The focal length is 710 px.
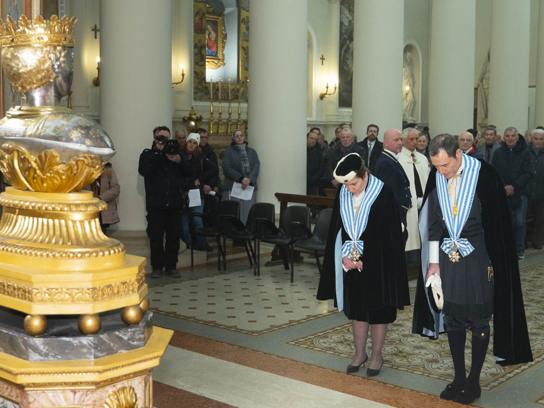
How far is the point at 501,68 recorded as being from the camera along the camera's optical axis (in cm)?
1614

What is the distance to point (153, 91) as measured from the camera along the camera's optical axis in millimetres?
10139

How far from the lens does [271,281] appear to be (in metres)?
8.82

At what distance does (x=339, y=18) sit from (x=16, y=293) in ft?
65.2

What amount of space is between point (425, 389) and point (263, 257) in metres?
5.68

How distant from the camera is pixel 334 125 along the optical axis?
2073cm

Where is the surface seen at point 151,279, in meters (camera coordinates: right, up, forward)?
(-1.49, -0.94, 8.83)

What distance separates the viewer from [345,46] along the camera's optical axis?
20.9 m

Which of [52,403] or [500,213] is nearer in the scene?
[52,403]

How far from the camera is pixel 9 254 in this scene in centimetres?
179

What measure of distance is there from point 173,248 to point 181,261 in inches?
41.6

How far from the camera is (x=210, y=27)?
57.9 ft

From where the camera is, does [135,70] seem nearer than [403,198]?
No

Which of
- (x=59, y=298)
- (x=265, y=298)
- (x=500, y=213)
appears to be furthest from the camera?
(x=265, y=298)

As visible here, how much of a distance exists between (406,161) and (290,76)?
2895 millimetres

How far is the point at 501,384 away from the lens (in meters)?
5.23

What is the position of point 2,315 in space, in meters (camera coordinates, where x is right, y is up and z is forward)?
(-0.70, -0.29, 1.84)

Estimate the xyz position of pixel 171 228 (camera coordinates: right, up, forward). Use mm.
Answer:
(-1256, -311, 8906)

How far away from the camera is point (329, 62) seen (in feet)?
67.0

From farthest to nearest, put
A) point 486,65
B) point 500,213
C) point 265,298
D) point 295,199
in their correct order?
point 486,65 > point 295,199 > point 265,298 > point 500,213

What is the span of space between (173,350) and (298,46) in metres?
6.34

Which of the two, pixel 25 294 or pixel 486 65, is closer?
pixel 25 294

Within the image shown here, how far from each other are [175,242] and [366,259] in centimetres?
430
